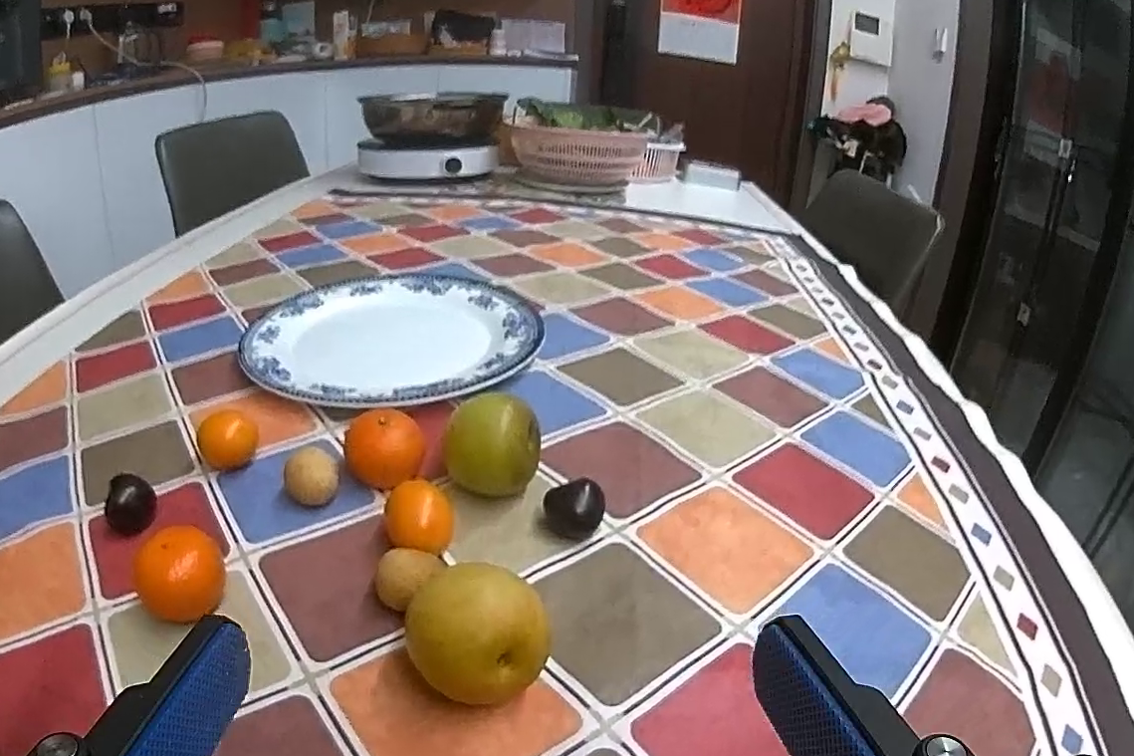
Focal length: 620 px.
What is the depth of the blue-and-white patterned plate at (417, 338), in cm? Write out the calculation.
Real span ~ 21.6 cm
Opposite edges: (239, 358), (544, 325)
Span in pixels = sqrt((544 - 239)**2 + (358 - 325)**2) = 307 px
Depth = focal length * real span / span in pixels = 620 * 21.6 / 307 = 43.6 cm
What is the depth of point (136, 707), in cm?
7.3
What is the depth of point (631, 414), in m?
0.369
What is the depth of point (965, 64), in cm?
121.6
